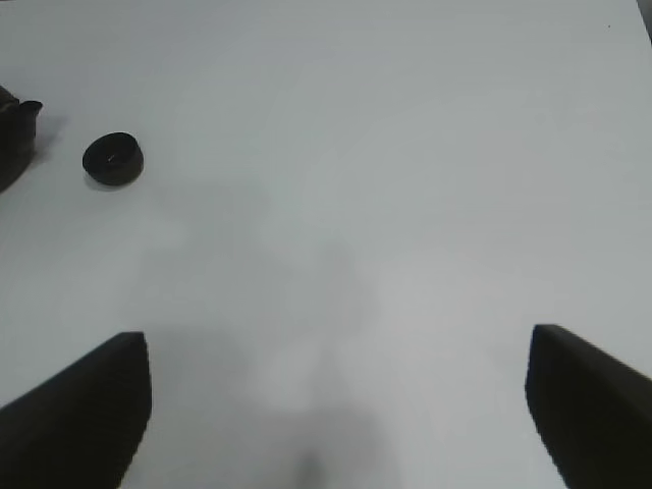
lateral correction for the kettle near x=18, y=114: Left.
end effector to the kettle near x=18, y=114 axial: 0.32 m.
